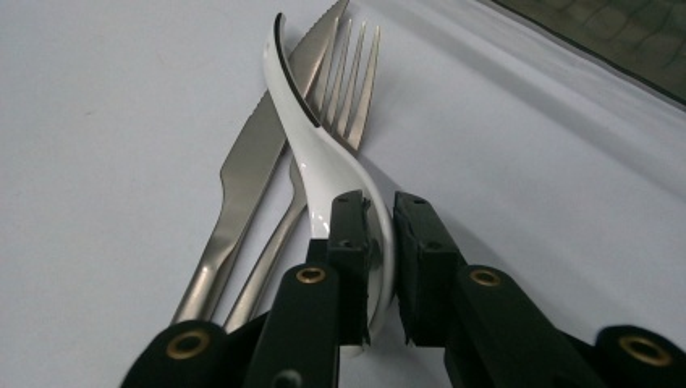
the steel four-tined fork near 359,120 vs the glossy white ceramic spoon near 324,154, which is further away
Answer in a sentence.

Ranking the steel four-tined fork near 359,120 and the glossy white ceramic spoon near 324,154 by depth, the farther comes out as the steel four-tined fork.

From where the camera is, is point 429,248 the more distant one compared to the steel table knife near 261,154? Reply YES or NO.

NO.

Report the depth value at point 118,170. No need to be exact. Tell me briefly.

The depth of point 118,170 is 15 centimeters.

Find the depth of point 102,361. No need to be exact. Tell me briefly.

The camera is separated from point 102,361 by 12 centimeters.

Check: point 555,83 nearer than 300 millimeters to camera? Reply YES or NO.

YES.

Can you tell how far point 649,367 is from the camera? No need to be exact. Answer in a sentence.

Seen from the camera, point 649,367 lies at a depth of 5 centimeters.

